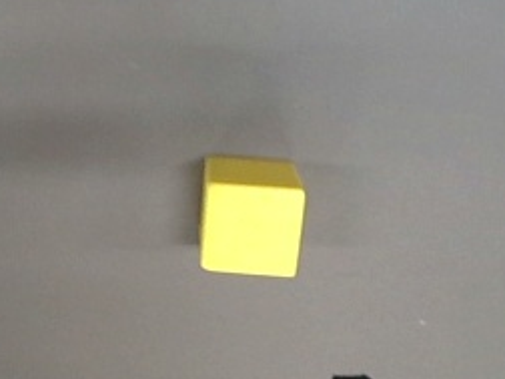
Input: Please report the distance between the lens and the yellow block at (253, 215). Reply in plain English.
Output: In this image, the depth of the yellow block at (253, 215) is roughly 40.2 centimeters.
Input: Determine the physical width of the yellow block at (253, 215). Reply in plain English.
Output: A grasp on the yellow block at (253, 215) requires a jaw opening of about 5.4 centimeters.
